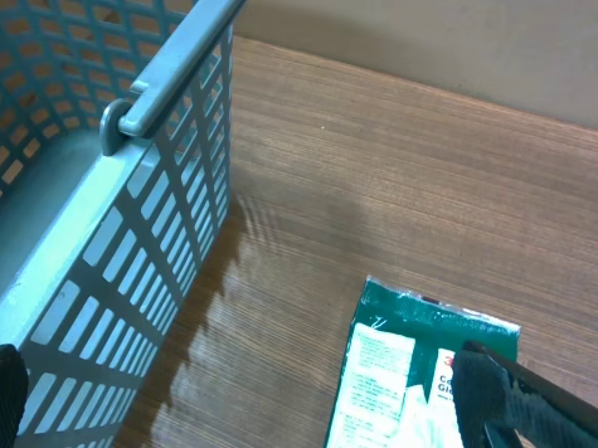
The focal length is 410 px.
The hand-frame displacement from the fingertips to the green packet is 12.6 cm right, 20.8 cm down and 16.1 cm forward.
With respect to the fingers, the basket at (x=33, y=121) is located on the left.
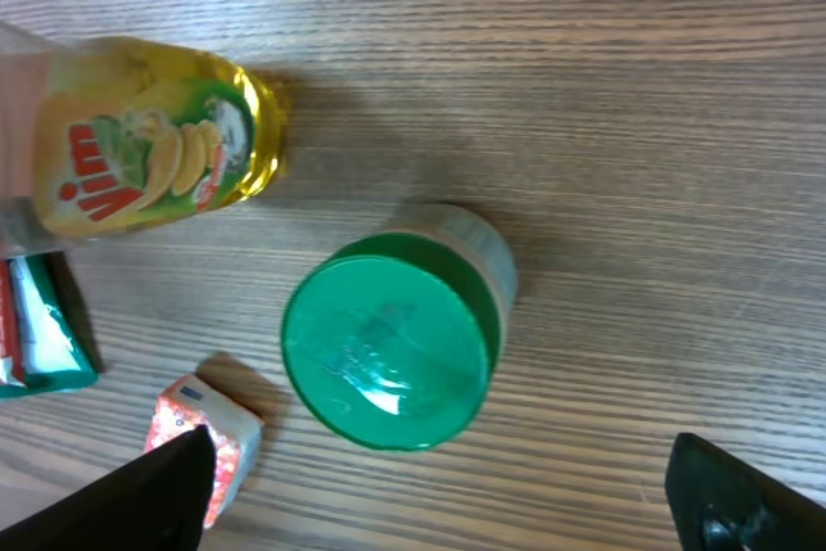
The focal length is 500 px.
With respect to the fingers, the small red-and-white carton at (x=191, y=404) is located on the left.
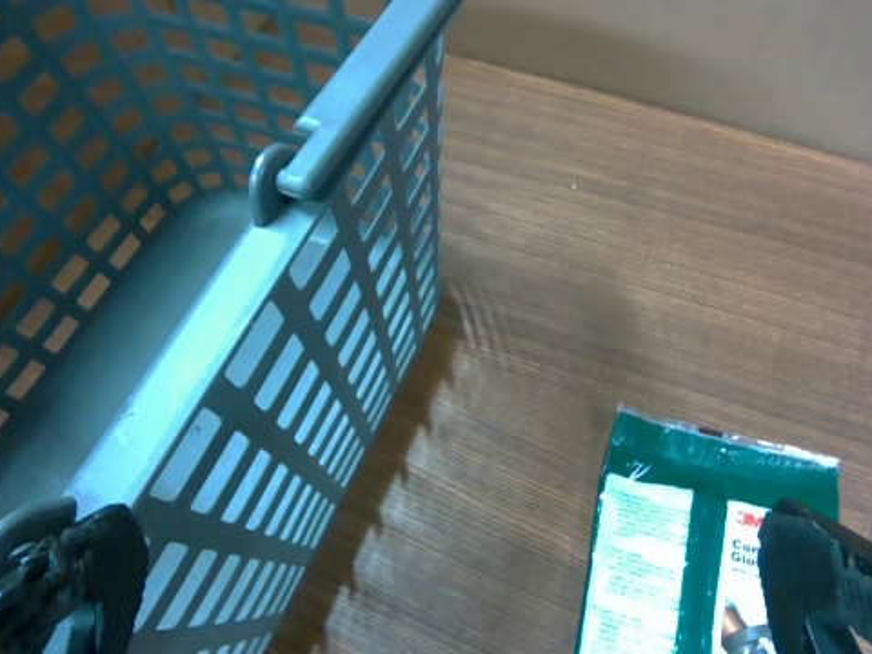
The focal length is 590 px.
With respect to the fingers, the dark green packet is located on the right.
